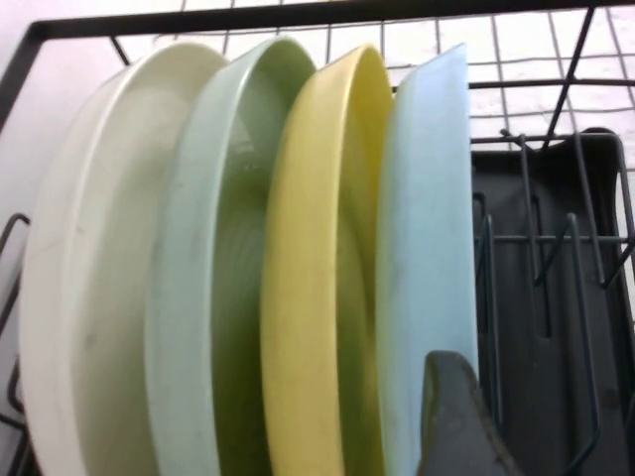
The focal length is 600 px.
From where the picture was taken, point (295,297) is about 112 mm away.
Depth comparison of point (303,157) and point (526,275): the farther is point (526,275).
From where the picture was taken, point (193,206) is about 113 mm away.
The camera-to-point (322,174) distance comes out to 119 mm.
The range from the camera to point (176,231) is 112 mm.
